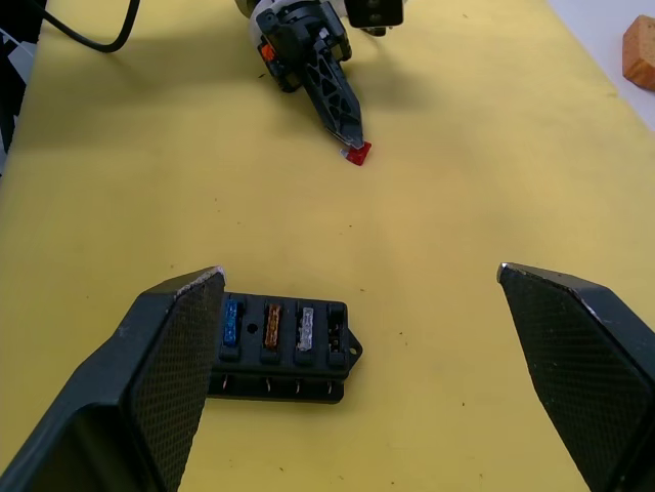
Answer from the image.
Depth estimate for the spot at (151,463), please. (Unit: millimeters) About 63 millimeters from the camera.
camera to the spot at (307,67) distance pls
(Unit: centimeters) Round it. It's 28 centimeters away.
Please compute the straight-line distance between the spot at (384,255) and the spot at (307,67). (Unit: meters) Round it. Just about 0.15 meters.
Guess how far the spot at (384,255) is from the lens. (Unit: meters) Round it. Roughly 0.23 meters.
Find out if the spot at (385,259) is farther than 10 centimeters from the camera yes
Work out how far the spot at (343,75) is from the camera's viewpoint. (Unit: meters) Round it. Around 0.28 meters.
